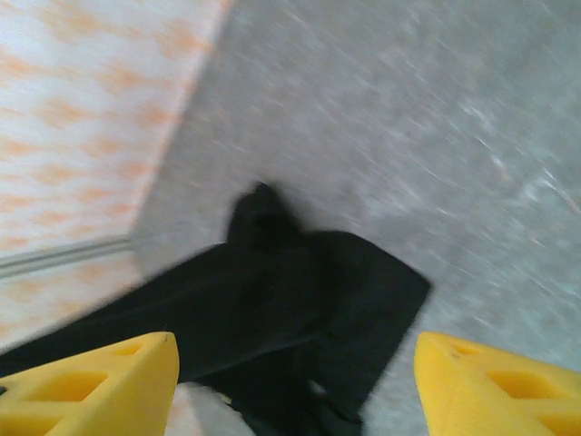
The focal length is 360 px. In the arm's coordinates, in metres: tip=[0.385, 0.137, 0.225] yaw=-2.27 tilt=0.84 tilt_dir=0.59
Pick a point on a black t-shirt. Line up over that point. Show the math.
Black t-shirt: at (290, 310)
Where the gripper would land: (529, 212)
Offset right in the picture ~ -0.153 m
Offset up in the picture ~ -0.102 m
Picture right, in the arm's axes = (cos(yaw), sin(yaw)) = (cos(-2.27), sin(-2.27)) = (-0.644, -0.765)
Picture up, in the arm's axes = (-sin(yaw), cos(yaw)) = (0.765, -0.644)
Move = offset right * picture right + offset up * picture up = -0.153 * (-0.644, -0.765) + (-0.102) * (0.765, -0.644) = (0.021, 0.183) m
Goal = tip + move = (0.385, 0.137) + (0.021, 0.183) = (0.406, 0.320) m
Distance to move = sqrt(0.021**2 + 0.183**2) = 0.184 m
Lined up already (within 0.02 m)? 0.184 >= 0.02, so no
